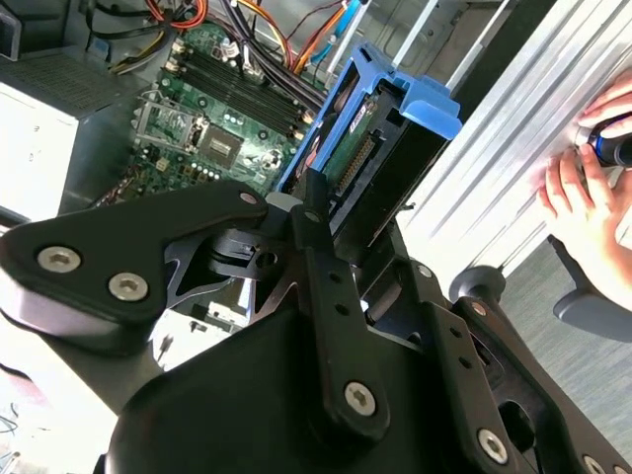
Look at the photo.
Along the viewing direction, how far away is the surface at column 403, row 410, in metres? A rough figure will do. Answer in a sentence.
From the lens, the surface at column 403, row 410 is about 0.07 metres away.

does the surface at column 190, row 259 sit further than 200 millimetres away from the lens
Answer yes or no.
no

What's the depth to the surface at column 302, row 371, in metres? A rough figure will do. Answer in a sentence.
The z-distance from the camera to the surface at column 302, row 371 is 0.07 metres.

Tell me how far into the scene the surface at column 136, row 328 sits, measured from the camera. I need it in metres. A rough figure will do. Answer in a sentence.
The surface at column 136, row 328 appears at a camera distance of 0.06 metres.

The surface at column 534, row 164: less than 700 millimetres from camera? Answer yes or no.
yes

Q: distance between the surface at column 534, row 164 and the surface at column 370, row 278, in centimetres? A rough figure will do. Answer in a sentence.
The distance from the surface at column 534, row 164 to the surface at column 370, row 278 is 44 centimetres.

